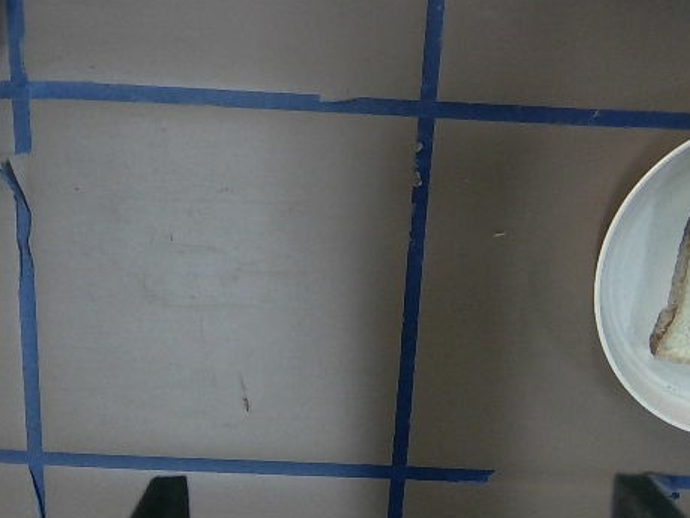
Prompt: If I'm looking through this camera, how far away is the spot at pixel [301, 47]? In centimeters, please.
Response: Approx. 40.1 cm.

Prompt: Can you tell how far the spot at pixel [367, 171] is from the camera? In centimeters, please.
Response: Approx. 41.8 cm.

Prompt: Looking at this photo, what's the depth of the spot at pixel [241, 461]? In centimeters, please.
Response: Approx. 46.2 cm.

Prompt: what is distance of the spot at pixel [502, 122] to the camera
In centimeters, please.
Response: Approx. 41.3 cm.

